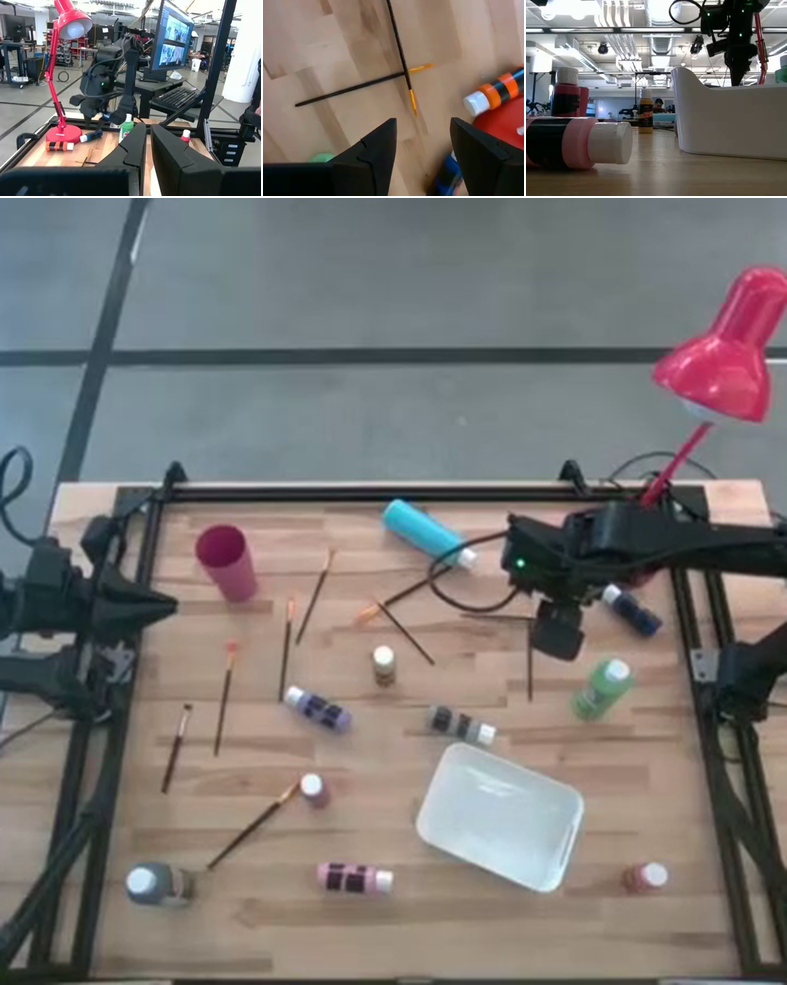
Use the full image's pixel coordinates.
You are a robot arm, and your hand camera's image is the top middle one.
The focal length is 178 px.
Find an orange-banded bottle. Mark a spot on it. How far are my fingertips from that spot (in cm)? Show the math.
Where the fingertips would meet: at (428, 126), depth ≈ 10.9 cm
Orange-banded bottle: at (502, 87), depth ≈ 22.0 cm
Forward = object depth − fingertip depth = 22.0 − 10.9 = 11.1 cm
Right of the fingertips ≈ 10.3 cm
Down from the fingertips ≈ -3.0 cm
Total distance = √(forward² + right² + down²) = √(11.1² + 10.3² + (-3.0)²) = 15.4 cm
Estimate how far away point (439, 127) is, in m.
0.24
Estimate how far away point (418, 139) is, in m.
0.24
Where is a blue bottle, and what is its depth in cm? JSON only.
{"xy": [447, 171], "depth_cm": 23.7}
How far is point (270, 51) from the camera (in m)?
0.18
